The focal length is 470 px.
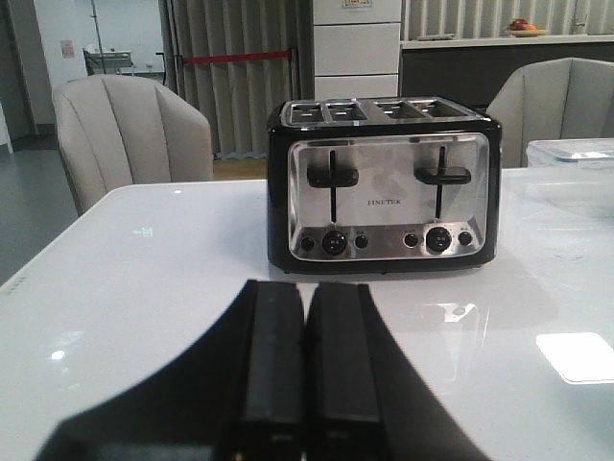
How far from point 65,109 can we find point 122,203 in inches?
27.53

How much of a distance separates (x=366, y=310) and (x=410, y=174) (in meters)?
0.415

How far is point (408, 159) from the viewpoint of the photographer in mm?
496

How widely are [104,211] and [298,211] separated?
42.3 centimetres

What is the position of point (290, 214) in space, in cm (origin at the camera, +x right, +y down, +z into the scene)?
(-1.9, 0.6, 50.9)

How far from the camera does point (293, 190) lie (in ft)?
1.635

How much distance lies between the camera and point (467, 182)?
1.595 feet

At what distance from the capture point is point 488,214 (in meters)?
0.516

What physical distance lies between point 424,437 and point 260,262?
526 mm

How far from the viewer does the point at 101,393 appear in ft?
1.237

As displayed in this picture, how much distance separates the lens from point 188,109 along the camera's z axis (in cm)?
158.1

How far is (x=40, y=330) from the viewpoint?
463mm

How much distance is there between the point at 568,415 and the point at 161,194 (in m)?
0.710

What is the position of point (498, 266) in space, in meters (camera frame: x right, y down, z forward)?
(0.225, 0.068, 0.560)

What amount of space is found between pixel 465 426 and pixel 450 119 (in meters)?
0.299

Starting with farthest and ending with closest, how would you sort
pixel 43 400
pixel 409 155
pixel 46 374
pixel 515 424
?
pixel 409 155, pixel 46 374, pixel 43 400, pixel 515 424

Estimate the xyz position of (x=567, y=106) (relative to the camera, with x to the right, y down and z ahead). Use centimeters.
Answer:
(88.7, -35.2, 162.1)

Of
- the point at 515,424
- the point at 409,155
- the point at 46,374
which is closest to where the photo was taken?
the point at 515,424

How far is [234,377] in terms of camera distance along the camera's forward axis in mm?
76

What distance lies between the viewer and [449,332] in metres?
0.438

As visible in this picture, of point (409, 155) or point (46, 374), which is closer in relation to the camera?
point (46, 374)

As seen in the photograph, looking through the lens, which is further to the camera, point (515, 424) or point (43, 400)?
point (43, 400)

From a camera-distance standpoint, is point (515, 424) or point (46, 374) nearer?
point (515, 424)
